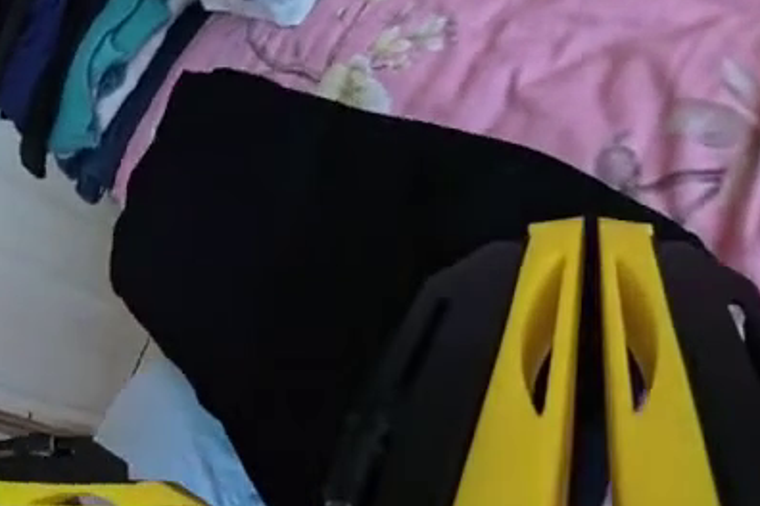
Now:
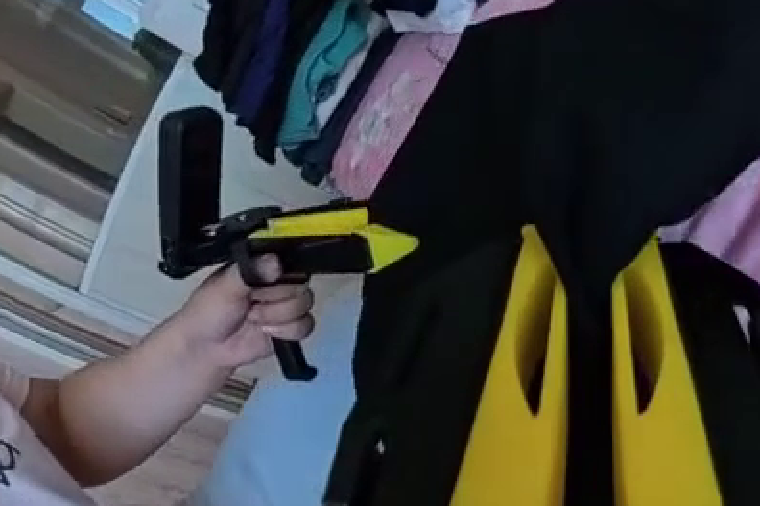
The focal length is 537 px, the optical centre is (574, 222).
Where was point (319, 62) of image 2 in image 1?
[106, 44]
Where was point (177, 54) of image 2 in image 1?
out of view
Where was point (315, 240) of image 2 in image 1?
moved
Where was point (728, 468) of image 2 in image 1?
on the gripper
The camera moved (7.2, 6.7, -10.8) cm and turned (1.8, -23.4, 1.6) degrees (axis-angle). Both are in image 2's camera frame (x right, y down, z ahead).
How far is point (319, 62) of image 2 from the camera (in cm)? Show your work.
Match in image 1: (106, 44)
Lens distortion: too large to triangulate
Estimated depth ≈ 70.3 cm
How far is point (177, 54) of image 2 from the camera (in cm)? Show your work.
Match in image 1: out of view, so can't triangulate
Estimated depth ≈ 104.4 cm
